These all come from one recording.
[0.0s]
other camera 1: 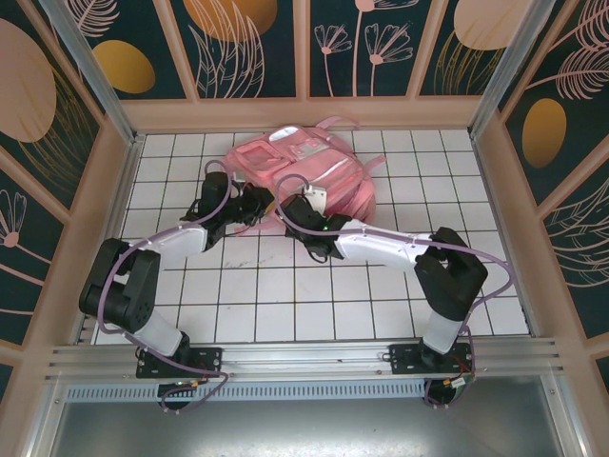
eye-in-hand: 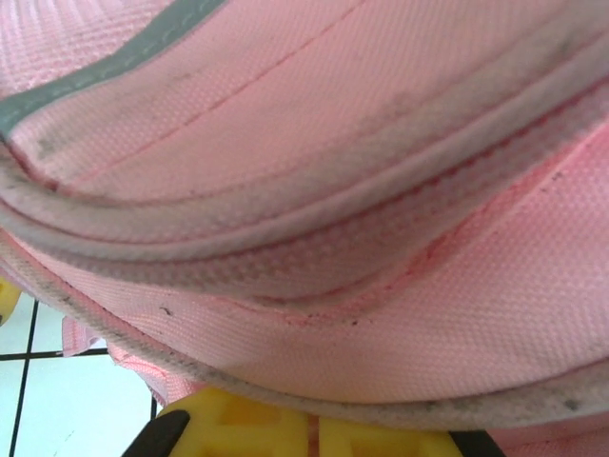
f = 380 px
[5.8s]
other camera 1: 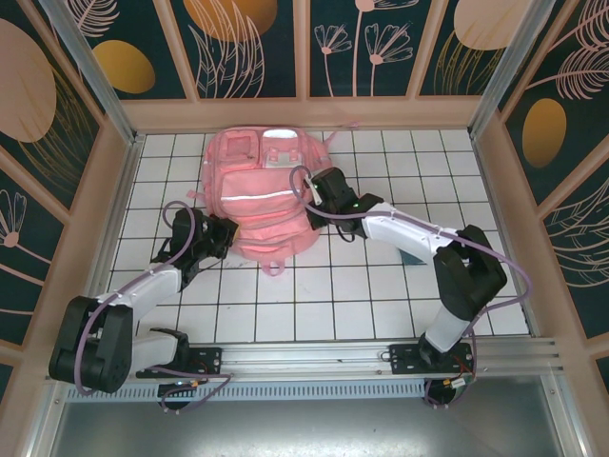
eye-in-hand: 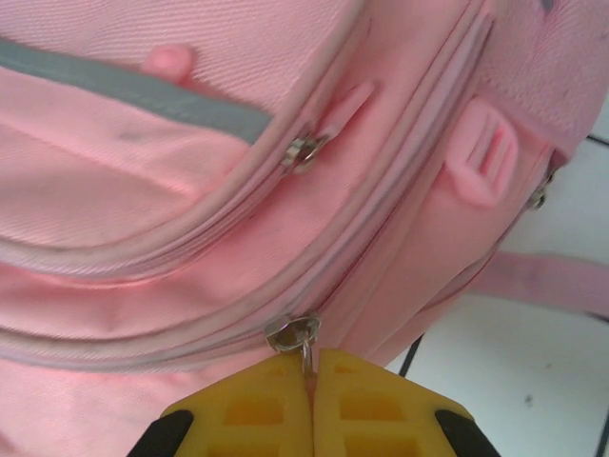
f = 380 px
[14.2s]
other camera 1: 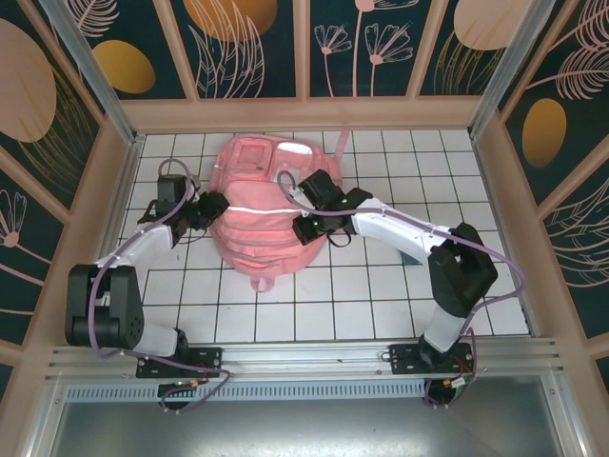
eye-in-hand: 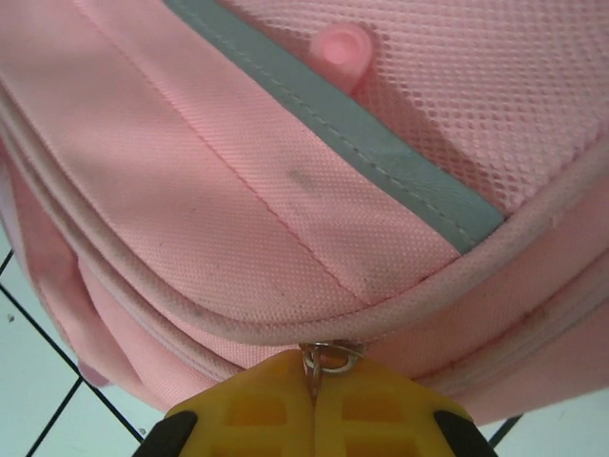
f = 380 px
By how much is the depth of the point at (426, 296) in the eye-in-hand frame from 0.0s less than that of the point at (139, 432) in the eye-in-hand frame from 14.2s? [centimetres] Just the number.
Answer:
14.1
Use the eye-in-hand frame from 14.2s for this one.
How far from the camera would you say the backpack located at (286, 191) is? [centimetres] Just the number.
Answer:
8.4
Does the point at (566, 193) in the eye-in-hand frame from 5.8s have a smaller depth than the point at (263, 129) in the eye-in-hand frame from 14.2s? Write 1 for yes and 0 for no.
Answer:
0
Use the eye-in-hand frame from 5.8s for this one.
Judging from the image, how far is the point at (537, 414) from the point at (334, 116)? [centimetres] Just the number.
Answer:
18.7
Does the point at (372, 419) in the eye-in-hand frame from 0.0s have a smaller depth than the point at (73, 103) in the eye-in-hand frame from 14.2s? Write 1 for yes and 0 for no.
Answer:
1
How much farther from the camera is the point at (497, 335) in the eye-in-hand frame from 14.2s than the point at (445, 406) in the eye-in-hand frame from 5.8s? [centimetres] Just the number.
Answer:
3.0
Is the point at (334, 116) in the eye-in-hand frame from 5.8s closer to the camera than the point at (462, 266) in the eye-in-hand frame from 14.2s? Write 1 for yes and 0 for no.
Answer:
0
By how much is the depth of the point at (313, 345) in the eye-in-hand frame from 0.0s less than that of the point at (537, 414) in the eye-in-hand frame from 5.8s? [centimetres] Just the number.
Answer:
10.1
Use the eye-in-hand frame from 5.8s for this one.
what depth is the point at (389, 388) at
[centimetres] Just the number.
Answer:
7.1
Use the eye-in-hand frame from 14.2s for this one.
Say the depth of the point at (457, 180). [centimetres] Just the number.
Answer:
7.5
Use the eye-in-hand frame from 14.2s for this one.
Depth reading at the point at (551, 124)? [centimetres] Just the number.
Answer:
7.3
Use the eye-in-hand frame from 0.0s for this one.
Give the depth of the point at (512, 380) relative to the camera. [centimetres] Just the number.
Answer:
8.1
